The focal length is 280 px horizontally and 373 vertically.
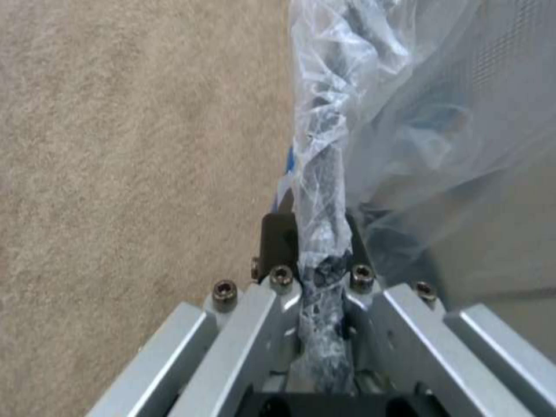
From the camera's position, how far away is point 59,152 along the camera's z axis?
316 millimetres

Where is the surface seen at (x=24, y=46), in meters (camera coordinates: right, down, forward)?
(-0.315, -0.153, 0.344)

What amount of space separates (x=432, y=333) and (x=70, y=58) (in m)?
0.438

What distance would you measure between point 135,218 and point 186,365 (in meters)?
0.263

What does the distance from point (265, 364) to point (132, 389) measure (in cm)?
3.6

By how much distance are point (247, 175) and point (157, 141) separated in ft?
0.362

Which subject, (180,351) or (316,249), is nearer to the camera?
(180,351)

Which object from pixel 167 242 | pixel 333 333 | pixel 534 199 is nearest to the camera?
pixel 333 333

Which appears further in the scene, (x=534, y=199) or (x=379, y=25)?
(x=534, y=199)

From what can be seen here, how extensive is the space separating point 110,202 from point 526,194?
1.196 ft

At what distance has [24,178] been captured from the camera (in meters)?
0.306

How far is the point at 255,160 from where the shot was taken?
0.325 meters

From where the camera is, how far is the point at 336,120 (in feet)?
0.354

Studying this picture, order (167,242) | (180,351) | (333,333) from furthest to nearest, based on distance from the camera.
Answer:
(167,242) > (333,333) > (180,351)

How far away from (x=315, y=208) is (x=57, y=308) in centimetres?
29.9

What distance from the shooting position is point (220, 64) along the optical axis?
35.6 centimetres

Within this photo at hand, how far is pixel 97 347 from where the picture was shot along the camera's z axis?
271 millimetres

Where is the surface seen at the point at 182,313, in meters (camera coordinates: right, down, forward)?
(-0.028, 0.023, 0.083)

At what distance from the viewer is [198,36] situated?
36.3cm

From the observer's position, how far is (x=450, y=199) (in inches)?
8.18

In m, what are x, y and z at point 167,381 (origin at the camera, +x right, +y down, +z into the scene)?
(-0.027, 0.031, 0.068)

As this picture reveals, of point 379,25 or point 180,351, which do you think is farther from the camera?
point 379,25

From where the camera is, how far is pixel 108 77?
0.342 m
